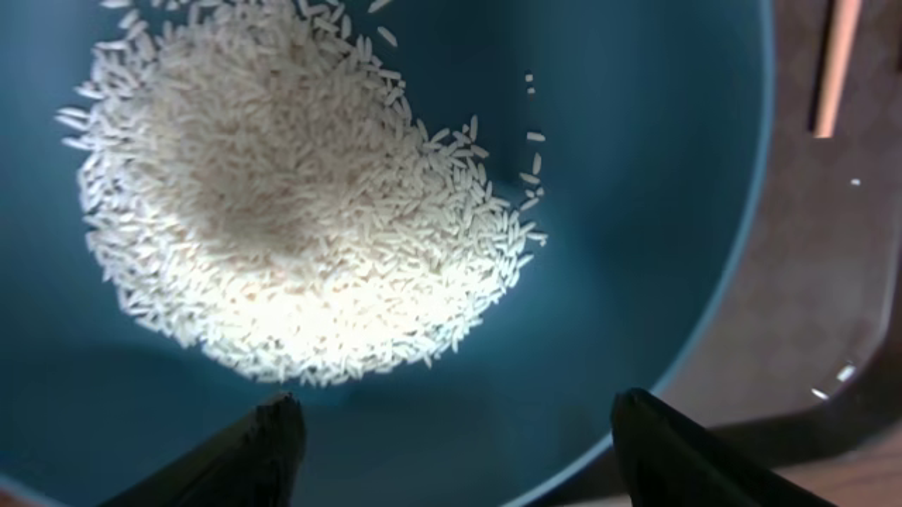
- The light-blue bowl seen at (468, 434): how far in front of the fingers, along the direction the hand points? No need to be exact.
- 1 inch.
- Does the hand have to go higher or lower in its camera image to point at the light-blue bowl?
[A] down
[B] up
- A
